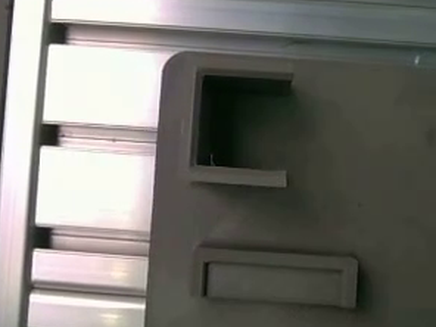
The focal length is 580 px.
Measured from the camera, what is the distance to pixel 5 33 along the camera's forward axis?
0.763 ft

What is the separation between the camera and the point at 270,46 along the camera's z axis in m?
0.23

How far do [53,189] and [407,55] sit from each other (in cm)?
14.7

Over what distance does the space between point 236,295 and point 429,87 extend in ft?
0.34

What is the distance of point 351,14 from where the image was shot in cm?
22.2

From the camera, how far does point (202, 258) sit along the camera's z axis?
207mm

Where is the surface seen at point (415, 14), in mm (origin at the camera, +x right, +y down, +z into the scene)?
(77, -58, 220)

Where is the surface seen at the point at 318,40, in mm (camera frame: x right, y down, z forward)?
(39, -48, 223)

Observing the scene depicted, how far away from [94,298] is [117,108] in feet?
0.24

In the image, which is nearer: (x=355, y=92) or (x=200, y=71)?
(x=200, y=71)

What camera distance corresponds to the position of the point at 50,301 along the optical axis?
9.05 inches

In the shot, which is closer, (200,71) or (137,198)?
(200,71)

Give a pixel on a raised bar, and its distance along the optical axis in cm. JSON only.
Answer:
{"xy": [277, 277], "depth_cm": 20.7}

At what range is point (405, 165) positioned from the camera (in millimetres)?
213

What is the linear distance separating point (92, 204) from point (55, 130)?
0.03 metres

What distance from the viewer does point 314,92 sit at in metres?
0.21

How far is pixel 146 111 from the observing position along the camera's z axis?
0.23 m

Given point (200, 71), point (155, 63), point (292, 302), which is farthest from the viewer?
point (155, 63)
